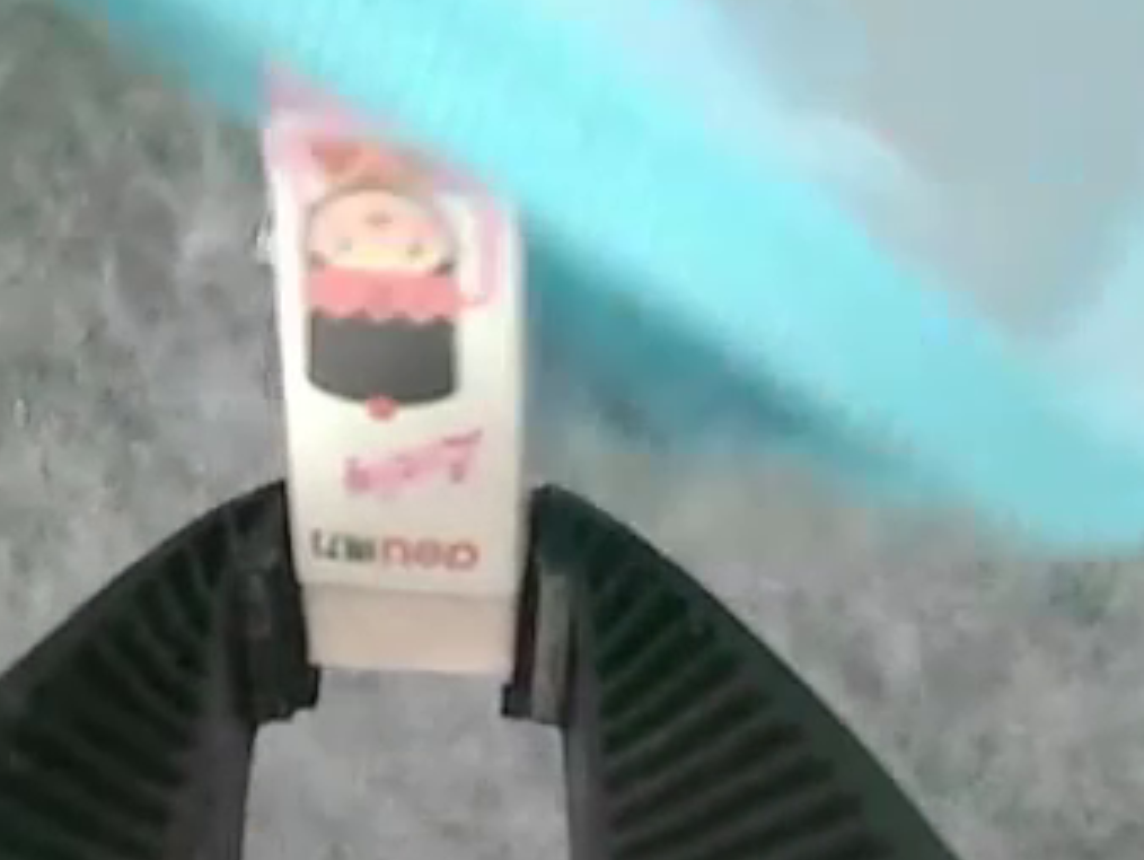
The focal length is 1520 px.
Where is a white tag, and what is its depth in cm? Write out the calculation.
Location: (394, 259)
Edge pixels: (287, 396), (523, 381)
Size in the image = √((523 - 287)² + (396 - 381)²) = 236 px
Actual size ≈ 1.7 cm
Depth = focal length · actual size / size in the image = 1520 · 1.7 / 236 = 10.9 cm
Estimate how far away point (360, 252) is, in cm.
10.4
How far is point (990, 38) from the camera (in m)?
0.188
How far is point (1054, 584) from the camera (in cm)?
22.2
